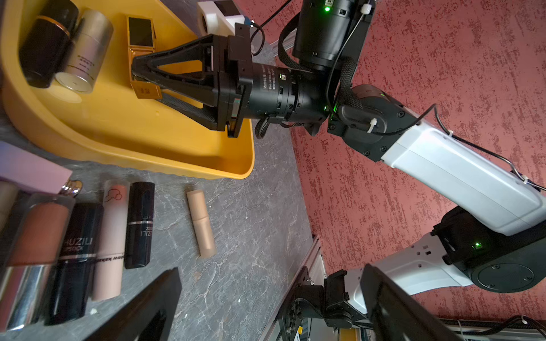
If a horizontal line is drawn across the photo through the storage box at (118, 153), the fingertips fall below it.
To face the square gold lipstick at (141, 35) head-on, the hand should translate 129 millimetres left and 113 millimetres up.
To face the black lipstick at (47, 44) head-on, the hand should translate 173 millimetres left and 102 millimetres up.
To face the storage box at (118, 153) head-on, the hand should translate 107 millimetres left and 36 millimetres up.
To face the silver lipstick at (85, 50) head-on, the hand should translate 160 millimetres left and 99 millimetres up.
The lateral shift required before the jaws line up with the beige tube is 91 millimetres left.
